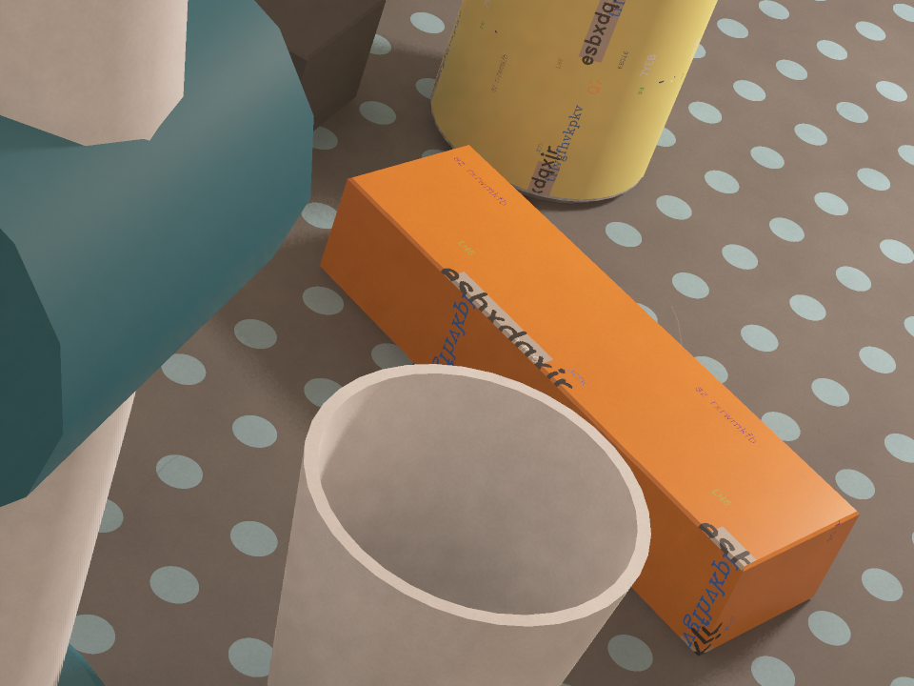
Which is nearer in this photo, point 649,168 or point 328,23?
point 328,23

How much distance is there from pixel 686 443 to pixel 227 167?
0.260m

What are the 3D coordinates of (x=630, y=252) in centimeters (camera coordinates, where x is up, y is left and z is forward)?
(2.8, -5.4, 72.2)

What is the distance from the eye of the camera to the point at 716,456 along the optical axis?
605 mm

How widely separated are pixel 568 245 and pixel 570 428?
0.153 meters

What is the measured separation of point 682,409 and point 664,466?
0.025 meters

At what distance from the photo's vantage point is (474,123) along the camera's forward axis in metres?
0.719

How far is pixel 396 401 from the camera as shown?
50.9 centimetres

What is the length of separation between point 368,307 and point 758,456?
123 millimetres

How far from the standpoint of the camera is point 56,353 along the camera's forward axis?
334mm

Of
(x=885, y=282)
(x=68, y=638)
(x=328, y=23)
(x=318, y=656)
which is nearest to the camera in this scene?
(x=68, y=638)

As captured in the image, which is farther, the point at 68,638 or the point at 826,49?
the point at 826,49

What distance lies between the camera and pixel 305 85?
69.1 centimetres

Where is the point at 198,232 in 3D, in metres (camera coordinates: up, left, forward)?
(0.017, 0.041, 0.365)

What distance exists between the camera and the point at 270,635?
561 mm

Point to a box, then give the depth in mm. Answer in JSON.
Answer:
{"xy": [605, 362], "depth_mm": 622}

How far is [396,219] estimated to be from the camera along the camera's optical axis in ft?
2.109

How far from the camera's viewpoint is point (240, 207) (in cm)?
37.7
